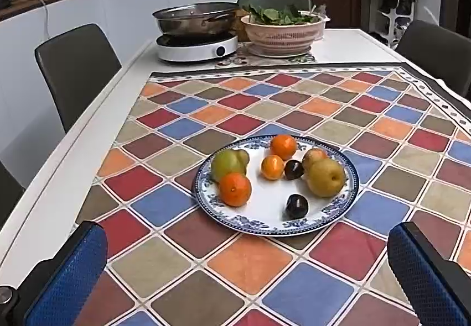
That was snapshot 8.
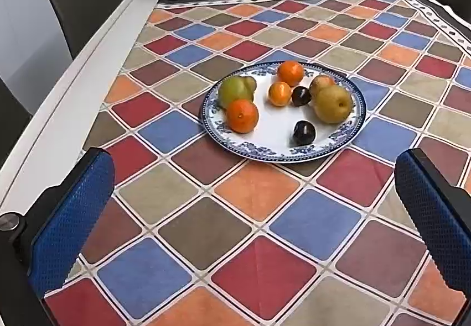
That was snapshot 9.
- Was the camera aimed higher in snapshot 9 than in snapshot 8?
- no
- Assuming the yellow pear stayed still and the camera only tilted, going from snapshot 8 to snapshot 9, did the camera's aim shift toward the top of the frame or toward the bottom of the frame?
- toward the bottom of the frame
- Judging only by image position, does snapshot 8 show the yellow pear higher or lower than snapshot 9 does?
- lower
